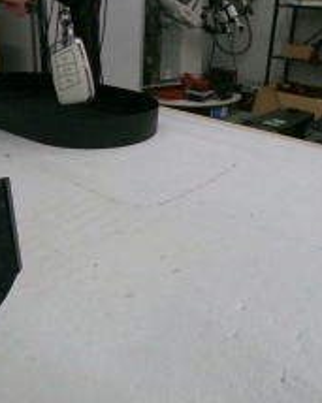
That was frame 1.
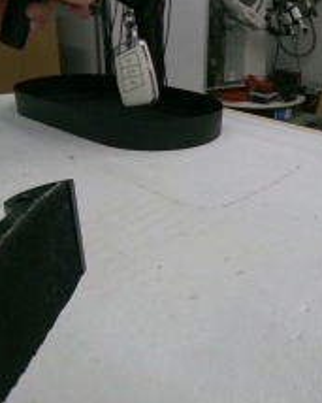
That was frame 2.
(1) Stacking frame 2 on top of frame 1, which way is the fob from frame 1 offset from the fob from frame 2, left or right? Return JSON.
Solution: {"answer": "left"}
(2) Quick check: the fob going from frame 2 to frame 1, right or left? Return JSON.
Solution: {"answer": "left"}
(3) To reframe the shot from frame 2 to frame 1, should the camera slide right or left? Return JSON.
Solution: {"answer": "right"}
